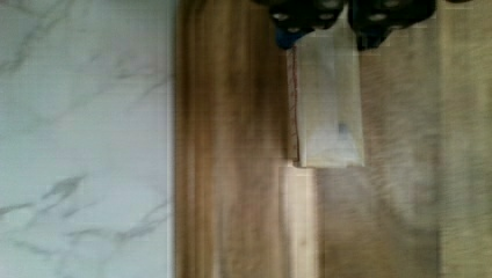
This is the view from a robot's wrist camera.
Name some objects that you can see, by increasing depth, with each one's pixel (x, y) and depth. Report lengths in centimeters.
1. wooden board: [465, 37]; 21.2 cm
2. wooden board: [380, 218]; 21.6 cm
3. wooden board: [243, 210]; 22.7 cm

